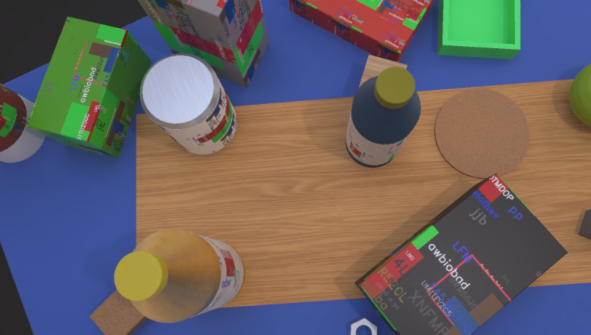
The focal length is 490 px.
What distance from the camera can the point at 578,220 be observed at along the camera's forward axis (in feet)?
1.695

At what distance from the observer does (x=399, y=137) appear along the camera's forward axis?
42.5 centimetres

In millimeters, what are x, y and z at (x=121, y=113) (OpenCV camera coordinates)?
(-190, -59, 537)

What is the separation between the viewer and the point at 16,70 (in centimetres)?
145.8

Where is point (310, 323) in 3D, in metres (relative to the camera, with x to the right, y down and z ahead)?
(0.016, 0.162, 0.509)

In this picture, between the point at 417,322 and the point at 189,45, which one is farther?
the point at 189,45

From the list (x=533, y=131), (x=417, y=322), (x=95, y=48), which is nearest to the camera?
(x=417, y=322)

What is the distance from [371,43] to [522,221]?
24.3 cm

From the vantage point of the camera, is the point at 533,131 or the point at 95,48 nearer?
the point at 95,48

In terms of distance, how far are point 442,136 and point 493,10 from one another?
0.165 meters

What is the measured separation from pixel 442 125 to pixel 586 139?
15.6 cm

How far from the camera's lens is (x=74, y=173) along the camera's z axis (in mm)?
554

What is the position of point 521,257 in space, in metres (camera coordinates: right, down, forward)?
(0.206, 0.082, 0.447)

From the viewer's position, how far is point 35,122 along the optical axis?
0.487m

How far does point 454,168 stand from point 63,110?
0.410 m

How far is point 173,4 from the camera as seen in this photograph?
1.389ft

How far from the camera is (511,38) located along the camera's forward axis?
54.8 cm

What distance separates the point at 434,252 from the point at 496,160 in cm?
14.6

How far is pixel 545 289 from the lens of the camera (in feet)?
1.657

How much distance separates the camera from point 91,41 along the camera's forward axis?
50.2 cm

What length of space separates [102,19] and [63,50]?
1.085 meters

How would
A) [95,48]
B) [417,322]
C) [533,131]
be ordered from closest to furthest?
[417,322]
[95,48]
[533,131]
